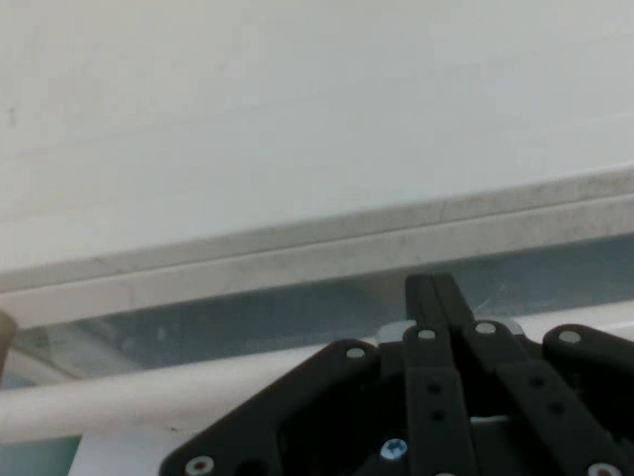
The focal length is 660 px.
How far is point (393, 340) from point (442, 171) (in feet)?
0.311

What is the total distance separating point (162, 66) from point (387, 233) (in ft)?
0.421

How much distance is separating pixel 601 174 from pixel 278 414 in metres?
0.157

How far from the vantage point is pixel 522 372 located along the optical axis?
0.121 m

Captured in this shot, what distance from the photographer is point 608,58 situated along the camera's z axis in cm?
24.6

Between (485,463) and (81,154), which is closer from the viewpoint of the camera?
(485,463)

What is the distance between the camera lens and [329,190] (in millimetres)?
238

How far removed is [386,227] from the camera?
0.238 m

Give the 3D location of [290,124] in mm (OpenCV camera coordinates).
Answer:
(-11, -45, 260)

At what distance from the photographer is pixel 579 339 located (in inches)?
5.62

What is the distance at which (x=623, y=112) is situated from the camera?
231 millimetres

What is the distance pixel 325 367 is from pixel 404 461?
3.1 centimetres

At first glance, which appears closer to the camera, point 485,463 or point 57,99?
point 485,463

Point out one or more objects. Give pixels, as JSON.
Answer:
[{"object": "handle", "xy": [144, 394]}]

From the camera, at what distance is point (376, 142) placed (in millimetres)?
246

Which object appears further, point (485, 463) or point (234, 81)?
point (234, 81)

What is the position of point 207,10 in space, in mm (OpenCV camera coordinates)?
(-50, -104, 304)

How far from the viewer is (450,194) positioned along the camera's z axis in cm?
23.1
